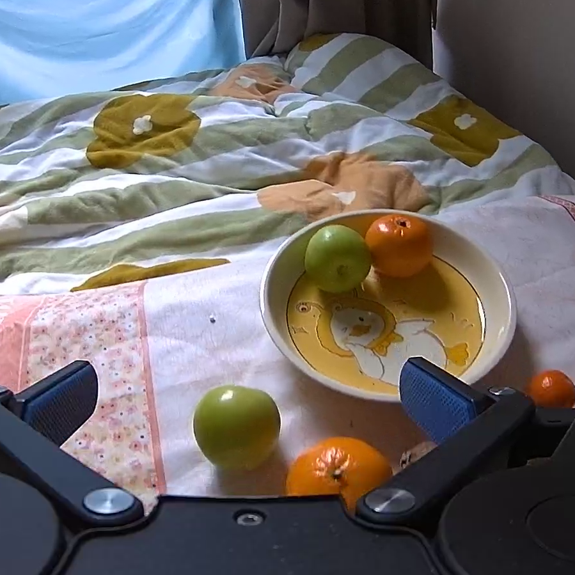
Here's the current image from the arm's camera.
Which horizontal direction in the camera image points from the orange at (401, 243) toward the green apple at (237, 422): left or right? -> left
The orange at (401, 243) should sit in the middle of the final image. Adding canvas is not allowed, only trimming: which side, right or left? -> left
